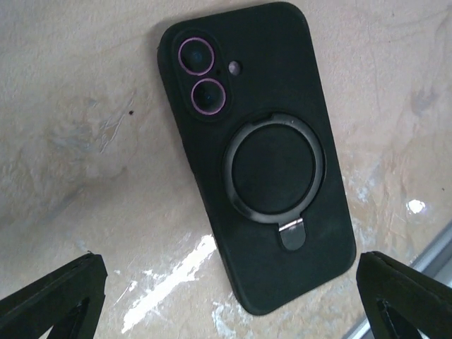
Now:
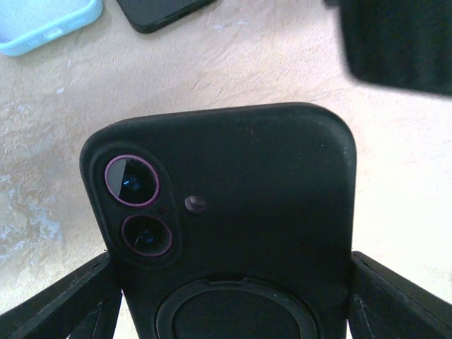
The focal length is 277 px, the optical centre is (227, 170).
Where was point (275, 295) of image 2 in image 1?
moved
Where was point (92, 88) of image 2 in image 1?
out of view
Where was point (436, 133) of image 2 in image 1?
out of view
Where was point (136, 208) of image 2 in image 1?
moved
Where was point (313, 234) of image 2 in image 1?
moved
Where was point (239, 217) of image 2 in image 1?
moved
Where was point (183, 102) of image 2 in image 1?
out of view
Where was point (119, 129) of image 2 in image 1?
moved
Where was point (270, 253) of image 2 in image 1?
moved
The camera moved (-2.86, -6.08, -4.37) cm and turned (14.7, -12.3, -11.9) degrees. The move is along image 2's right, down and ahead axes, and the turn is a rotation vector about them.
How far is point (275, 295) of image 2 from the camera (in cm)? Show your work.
In image 1: it moved, so can't triangulate
Depth by eye ≈ 8.3 cm
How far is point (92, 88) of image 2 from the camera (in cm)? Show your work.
In image 1: out of view, so can't triangulate
Depth by eye ≈ 18.2 cm
